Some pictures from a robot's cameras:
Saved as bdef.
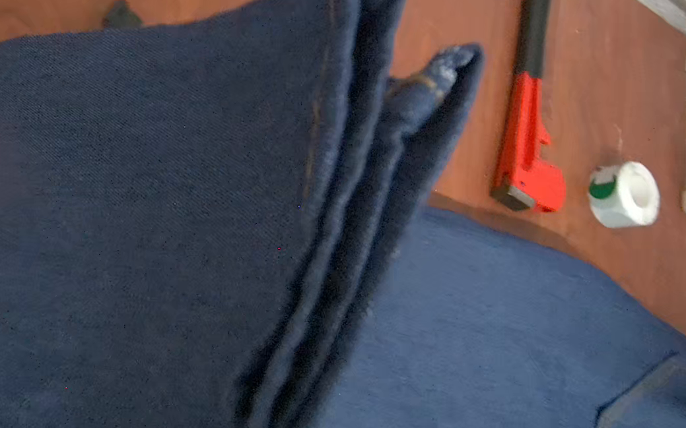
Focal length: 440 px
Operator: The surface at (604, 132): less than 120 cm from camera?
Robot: yes
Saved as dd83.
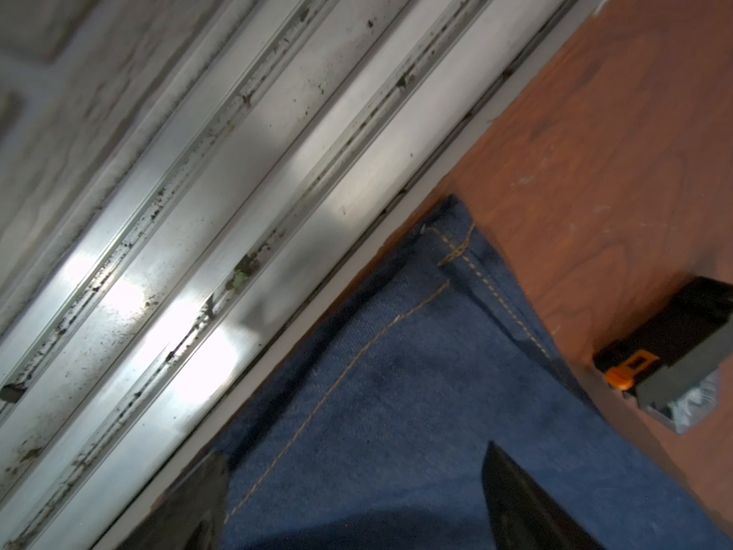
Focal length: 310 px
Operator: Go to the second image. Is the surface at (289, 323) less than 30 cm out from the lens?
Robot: yes
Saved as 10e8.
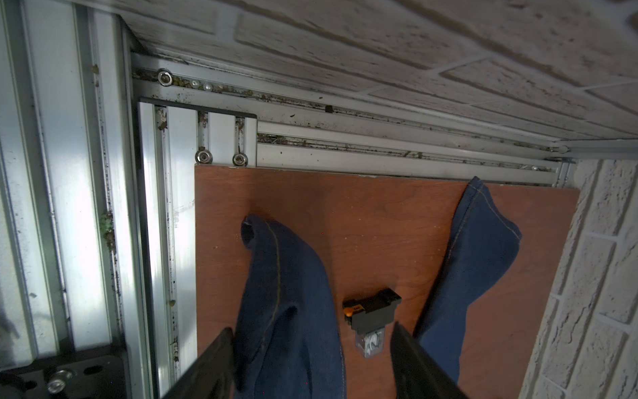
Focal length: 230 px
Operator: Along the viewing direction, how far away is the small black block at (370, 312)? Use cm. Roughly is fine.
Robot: about 26 cm
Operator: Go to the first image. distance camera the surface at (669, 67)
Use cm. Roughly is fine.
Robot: about 57 cm
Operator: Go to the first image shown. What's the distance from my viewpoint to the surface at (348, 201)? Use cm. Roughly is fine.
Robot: about 10 cm
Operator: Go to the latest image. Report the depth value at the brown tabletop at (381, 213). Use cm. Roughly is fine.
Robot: about 27 cm
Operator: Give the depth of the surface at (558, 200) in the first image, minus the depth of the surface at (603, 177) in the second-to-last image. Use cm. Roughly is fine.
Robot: 28 cm
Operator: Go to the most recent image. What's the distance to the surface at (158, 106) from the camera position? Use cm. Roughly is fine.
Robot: about 18 cm
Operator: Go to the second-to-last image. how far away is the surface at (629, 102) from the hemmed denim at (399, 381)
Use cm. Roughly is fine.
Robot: about 14 cm
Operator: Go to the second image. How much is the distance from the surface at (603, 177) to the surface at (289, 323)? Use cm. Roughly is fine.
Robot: about 14 cm
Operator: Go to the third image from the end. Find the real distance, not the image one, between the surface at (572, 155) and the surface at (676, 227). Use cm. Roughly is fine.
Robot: about 16 cm
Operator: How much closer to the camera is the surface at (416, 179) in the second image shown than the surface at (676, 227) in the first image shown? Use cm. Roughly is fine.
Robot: 41 cm
